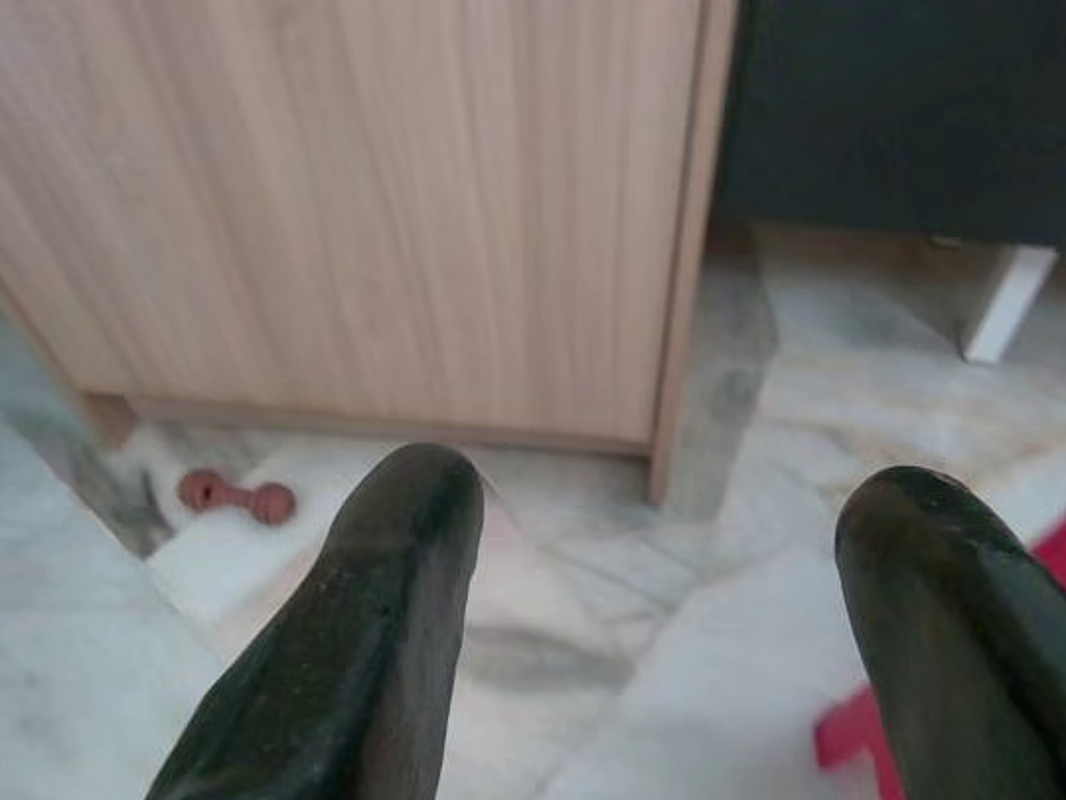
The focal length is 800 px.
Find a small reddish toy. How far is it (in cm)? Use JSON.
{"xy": [206, 492], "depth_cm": 78.9}
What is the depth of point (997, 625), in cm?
6.9
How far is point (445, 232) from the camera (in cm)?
59.8
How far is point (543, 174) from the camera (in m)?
0.55
